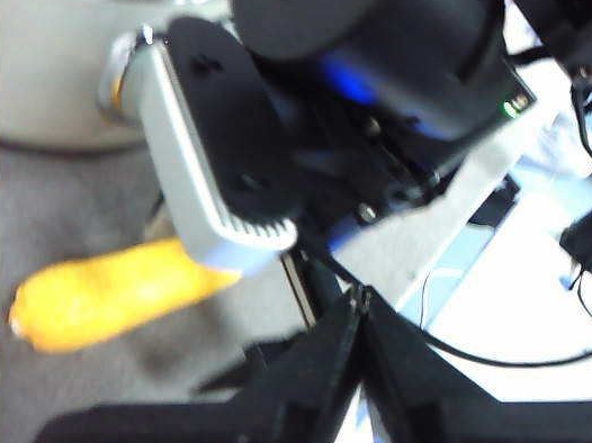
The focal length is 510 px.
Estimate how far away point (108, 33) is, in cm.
25.6
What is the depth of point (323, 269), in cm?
22.3
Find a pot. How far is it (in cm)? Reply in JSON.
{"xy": [60, 54], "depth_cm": 25.7}
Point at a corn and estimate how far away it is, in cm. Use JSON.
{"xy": [106, 294], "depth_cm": 26.4}
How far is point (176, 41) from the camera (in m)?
0.153
